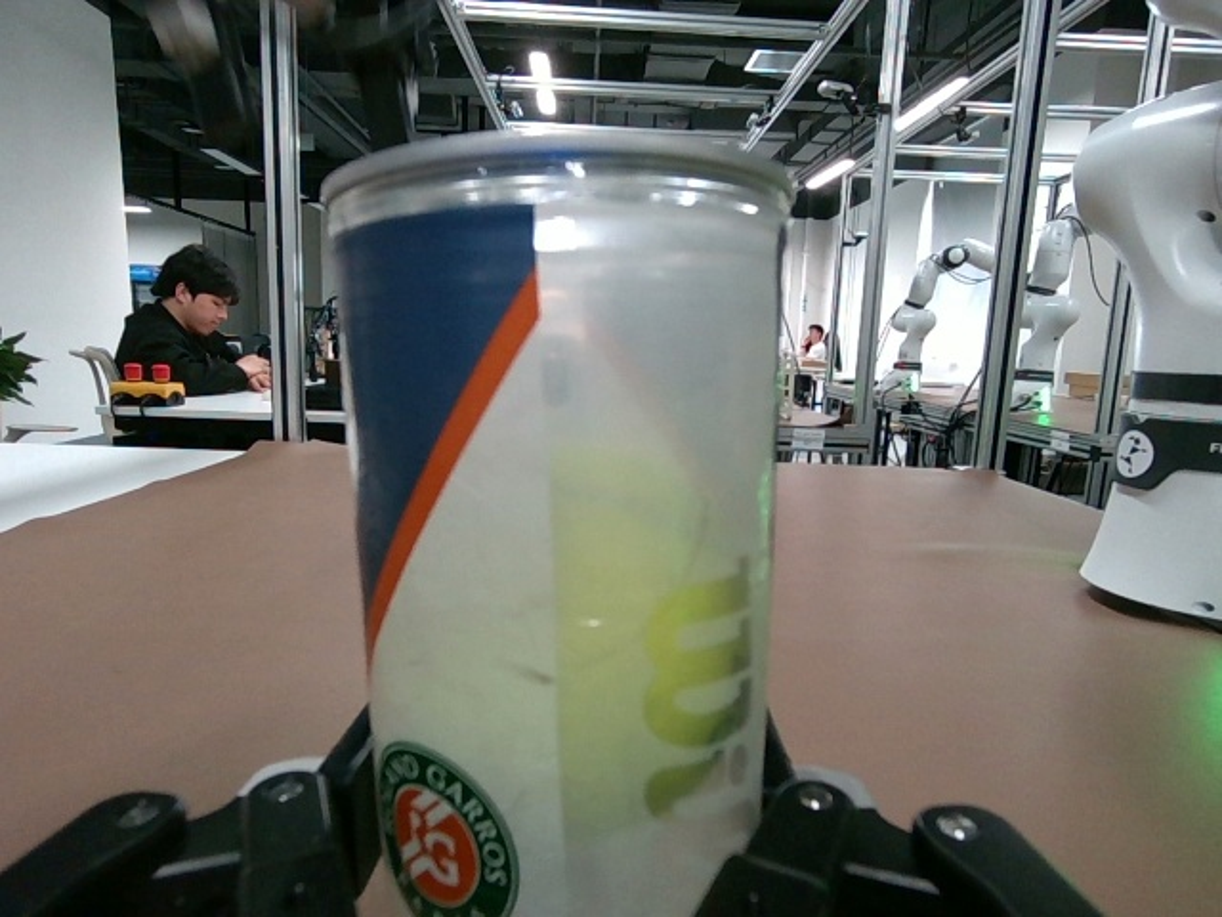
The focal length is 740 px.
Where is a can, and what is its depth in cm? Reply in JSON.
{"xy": [562, 297], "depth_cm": 8.7}
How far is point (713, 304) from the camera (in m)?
0.092
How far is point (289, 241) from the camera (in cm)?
115.1
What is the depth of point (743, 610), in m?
0.105
